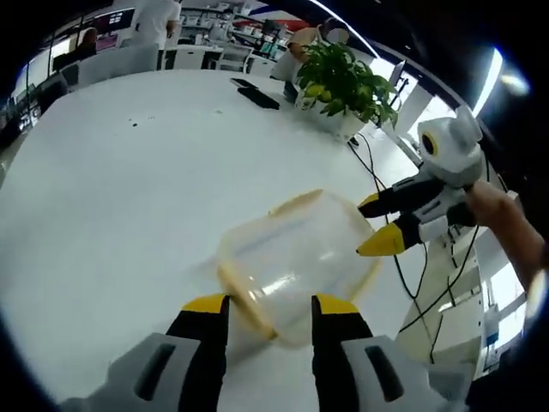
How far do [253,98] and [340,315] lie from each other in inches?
24.05

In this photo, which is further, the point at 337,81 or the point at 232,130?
the point at 337,81

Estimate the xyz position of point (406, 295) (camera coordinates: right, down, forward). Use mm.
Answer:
(267, 166, 259)

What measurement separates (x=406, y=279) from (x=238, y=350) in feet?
1.14

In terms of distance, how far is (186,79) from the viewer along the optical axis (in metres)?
0.49

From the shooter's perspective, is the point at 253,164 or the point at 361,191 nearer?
the point at 253,164

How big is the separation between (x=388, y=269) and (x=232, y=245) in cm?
28.6

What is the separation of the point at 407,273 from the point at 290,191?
315mm

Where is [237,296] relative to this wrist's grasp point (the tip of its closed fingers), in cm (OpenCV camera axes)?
(-3.0, 2.8, 3.0)

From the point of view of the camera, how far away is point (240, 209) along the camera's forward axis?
0.24 m

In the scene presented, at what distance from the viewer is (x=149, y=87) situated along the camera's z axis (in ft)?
1.25

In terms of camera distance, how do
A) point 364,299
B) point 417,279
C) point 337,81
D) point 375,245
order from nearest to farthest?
point 375,245, point 364,299, point 417,279, point 337,81

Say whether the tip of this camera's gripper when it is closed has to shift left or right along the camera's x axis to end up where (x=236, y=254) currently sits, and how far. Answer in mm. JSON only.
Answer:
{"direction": "left", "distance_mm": 37}

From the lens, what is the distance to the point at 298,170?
34.8 centimetres

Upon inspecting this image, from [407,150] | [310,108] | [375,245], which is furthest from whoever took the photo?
[407,150]

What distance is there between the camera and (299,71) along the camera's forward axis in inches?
19.58

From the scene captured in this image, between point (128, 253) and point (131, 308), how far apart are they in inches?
2.37

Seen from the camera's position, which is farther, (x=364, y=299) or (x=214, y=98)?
(x=214, y=98)

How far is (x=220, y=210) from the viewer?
0.745ft

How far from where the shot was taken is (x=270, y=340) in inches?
6.09

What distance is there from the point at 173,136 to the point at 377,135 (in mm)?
1295

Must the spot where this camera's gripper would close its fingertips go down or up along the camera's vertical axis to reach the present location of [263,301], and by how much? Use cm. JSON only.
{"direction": "down", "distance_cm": 3.5}

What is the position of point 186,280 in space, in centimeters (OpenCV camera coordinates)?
(-8.8, 6.9, 16.2)

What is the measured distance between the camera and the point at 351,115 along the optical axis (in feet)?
1.53

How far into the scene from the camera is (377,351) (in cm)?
4.7

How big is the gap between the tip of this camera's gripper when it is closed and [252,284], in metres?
0.04

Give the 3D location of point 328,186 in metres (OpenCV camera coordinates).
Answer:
(0.113, -0.052, 0.354)
